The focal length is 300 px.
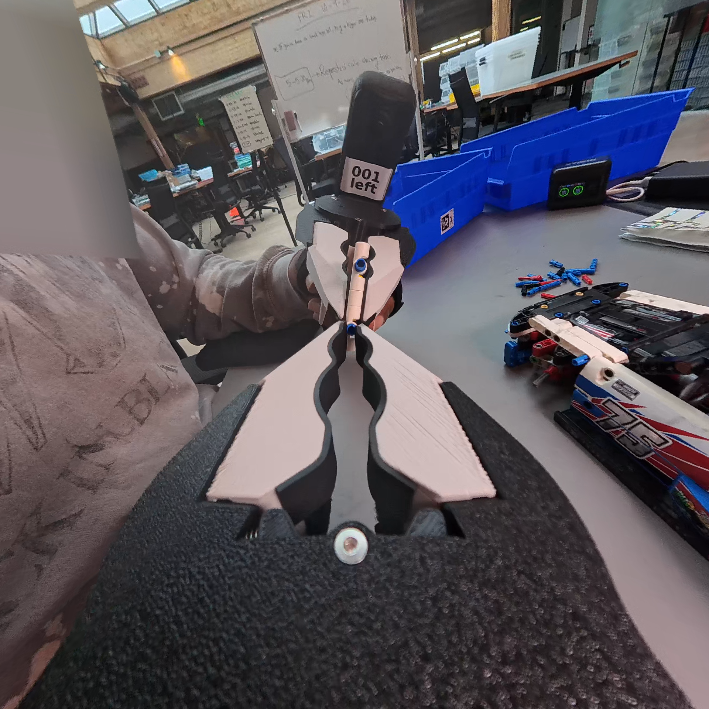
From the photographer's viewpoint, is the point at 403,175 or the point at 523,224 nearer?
the point at 523,224

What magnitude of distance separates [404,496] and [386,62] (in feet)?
8.77

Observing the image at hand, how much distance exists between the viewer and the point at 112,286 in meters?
0.26

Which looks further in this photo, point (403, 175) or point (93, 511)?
point (403, 175)

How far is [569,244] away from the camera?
1.287ft

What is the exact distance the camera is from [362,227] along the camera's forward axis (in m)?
0.23

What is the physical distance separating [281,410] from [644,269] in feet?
1.34

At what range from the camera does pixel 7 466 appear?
15.5 centimetres

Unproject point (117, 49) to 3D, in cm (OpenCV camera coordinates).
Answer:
(-394.9, -508.0, 495.1)

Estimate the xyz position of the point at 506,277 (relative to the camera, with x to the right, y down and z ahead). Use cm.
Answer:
(18.9, -9.6, 37.2)

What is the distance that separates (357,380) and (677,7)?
5992 mm

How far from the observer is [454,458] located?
0.07 metres

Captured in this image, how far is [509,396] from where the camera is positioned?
9.20 inches

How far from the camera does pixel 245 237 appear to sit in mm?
4449

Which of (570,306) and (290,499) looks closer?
(290,499)

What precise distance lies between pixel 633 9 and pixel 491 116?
265.8 centimetres

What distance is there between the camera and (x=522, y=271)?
14.68 inches

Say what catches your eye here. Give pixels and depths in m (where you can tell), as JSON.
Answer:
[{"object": "blue pin", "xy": [350, 327]}, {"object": "car", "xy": [613, 368], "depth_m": 0.172}]
